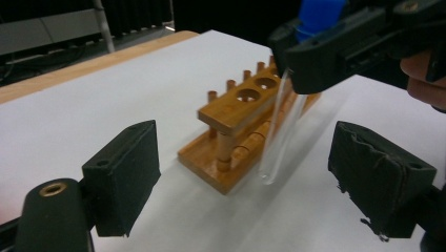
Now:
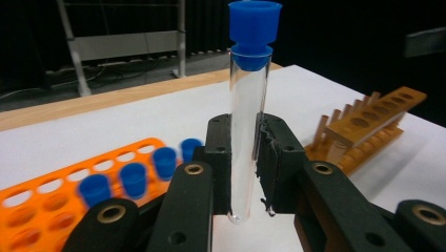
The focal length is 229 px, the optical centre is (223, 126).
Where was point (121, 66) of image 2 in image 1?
[38, 60]
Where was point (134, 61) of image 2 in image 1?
[53, 52]
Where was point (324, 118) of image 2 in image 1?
[212, 95]
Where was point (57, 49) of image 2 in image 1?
out of view
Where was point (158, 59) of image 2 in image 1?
[83, 45]
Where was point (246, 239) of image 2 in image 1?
out of view
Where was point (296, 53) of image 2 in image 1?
[227, 16]
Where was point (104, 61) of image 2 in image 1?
[10, 57]
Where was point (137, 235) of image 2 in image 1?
on the gripper
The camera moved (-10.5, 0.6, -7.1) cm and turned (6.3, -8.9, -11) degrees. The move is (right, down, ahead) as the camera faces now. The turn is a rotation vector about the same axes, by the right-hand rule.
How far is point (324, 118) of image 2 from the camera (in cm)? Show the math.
Match in image 1: (212, 95)
Lens distortion: small
With the camera's turn undone = (212, 95) rotated by (-6.3, 8.9, 11) degrees = (251, 122)
Parallax in x = 251 - 324 = -73 px
Pixels from centre = 251 - 223 = 28 px
Depth = (focal length * move right - pixels from centre * move ahead) / parallax = (229 * (-10.5) - 28 * (-7.1)) / (-73) = (-2404.5 - (-198.8)) / (-73) = -2205.7 / (-73) = 30.2 cm
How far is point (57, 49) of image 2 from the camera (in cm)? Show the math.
Match in image 1: out of view, so can't triangulate
Estimated depth ≈ 179.3 cm
